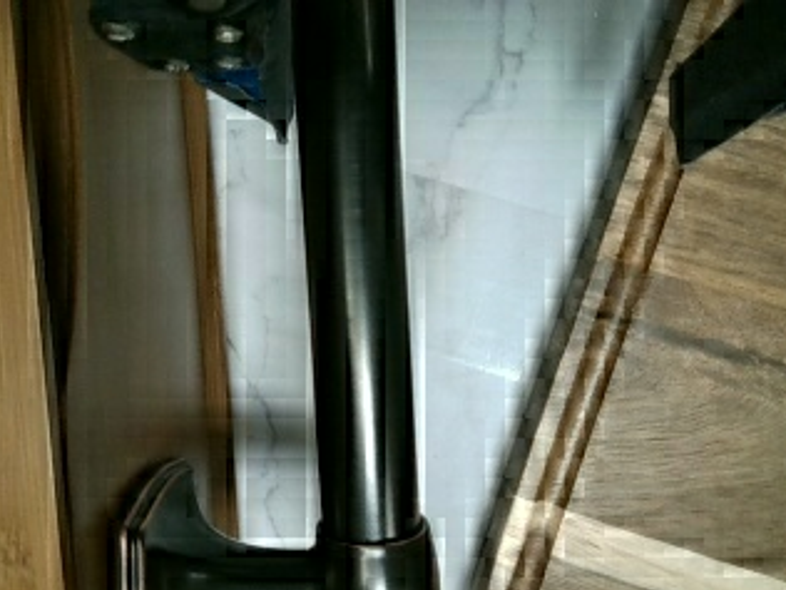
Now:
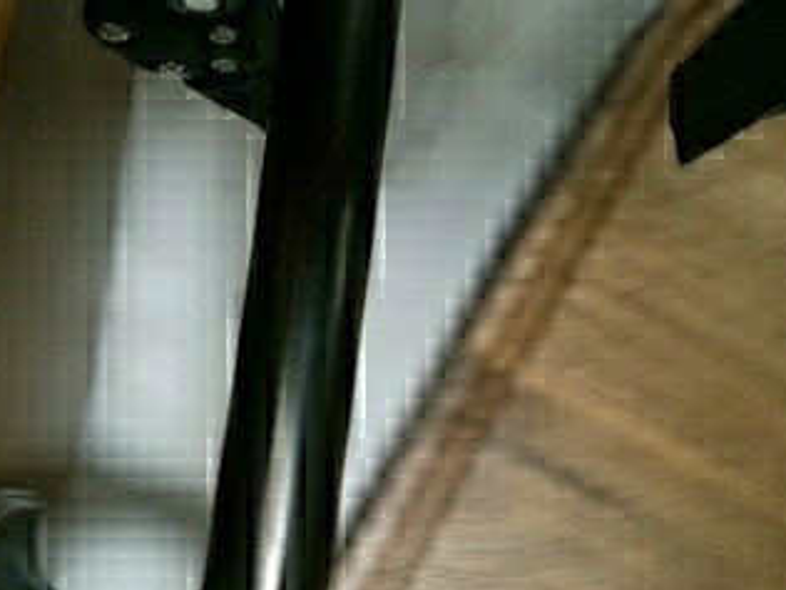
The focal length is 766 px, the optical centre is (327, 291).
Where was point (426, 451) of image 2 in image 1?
[574, 350]
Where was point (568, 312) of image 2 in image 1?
[686, 203]
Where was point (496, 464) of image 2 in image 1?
[644, 347]
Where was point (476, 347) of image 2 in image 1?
[606, 252]
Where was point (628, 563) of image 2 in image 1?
[775, 411]
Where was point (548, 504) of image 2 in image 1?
[694, 374]
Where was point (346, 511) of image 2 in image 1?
[509, 411]
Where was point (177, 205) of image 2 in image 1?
hidden
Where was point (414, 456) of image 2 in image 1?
[564, 356]
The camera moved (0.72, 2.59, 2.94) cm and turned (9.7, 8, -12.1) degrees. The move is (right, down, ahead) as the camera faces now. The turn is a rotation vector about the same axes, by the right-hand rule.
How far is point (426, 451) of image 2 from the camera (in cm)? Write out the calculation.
Same point in image 1: (574, 350)
Lens distortion: small
Corrected for the turn = (574, 350) rotated by (-9.7, -8, 12.1) degrees = (436, 518)
Parallax in y = 518 - 451 = 67 px
Pixels from centre = 518 - 291 = 227 px
Depth = (focal length · move down - pixels from centre · move ahead) / parallax = (766 · 2.59 - 227 · 2.94) / 67 = (1983.94 - 667.38) / 67 = 1316.56 / 67 = 19.7 cm
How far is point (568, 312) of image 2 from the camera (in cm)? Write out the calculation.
Same point in image 1: (686, 203)
Lens distortion: small
Corrected for the turn = (686, 203) rotated by (-9.7, -8, 12.1) degrees = (561, 396)
Parallax in y = 396 - 312 = 84 px
Pixels from centre = 396 - 291 = 105 px
Depth = (focal length · move down - pixels from centre · move ahead) / parallax = (766 · 2.59 - 105 · 2.94) / 84 = (1983.94 - 308.7) / 84 = 1675.24 / 84 = 19.9 cm
